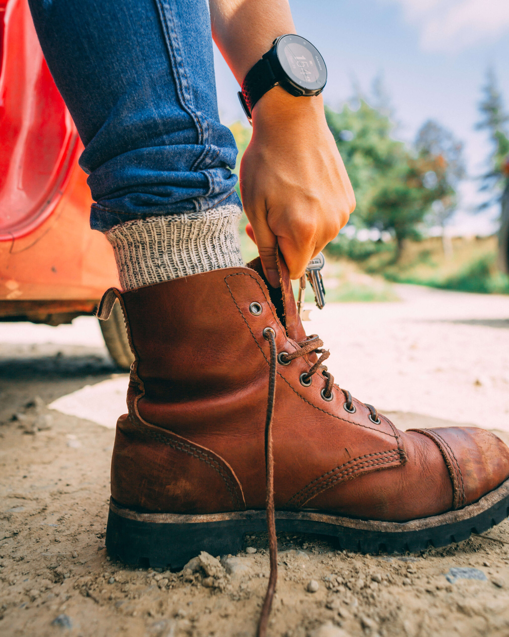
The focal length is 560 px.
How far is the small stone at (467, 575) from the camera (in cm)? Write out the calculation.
Opposite edges: (445, 576), (484, 573)
Real size ≈ 2.5 cm
Size in pixels = √((484 − 445)² + (576 − 573)²) = 39 px
Depth = focal length × real size / size in pixels = 560 × 2.5 / 39 = 35.9 cm
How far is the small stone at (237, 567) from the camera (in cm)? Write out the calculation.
Opposite edges: (222, 563), (253, 563)
Real size ≈ 2.1 cm
Size in pixels = 253 − 222 = 31 px
Depth = focal length × real size / size in pixels = 560 × 2.1 / 31 = 37.9 cm
